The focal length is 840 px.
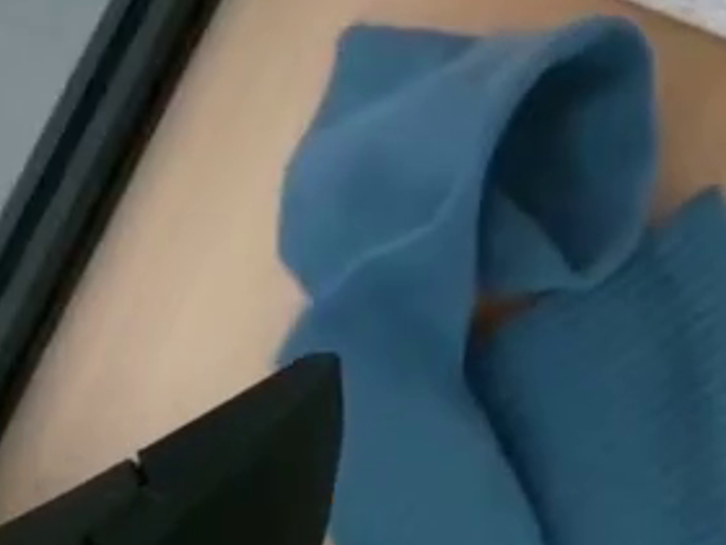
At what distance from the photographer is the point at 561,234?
0.201 m

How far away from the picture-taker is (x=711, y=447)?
202mm

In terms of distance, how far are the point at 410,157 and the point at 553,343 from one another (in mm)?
64

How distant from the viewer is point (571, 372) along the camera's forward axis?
0.697ft

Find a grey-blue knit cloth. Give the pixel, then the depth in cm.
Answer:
[532,380], 21.4 cm

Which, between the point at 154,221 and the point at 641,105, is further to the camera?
the point at 154,221

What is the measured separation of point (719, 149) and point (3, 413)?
0.725 feet

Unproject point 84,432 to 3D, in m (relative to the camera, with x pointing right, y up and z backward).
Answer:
(-0.079, -0.046, -0.260)

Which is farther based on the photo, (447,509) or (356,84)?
(356,84)

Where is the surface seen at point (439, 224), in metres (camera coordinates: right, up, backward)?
(0.016, 0.010, -0.169)

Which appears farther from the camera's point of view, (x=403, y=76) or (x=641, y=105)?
(x=403, y=76)

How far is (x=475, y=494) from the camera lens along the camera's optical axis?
18.5cm

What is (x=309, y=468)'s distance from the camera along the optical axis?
9.5cm

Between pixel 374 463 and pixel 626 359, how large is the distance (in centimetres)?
7.3

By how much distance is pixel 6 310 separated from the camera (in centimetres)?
25.8

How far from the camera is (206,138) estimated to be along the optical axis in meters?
0.258

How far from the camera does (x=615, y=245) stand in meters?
0.197

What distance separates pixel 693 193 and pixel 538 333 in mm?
57
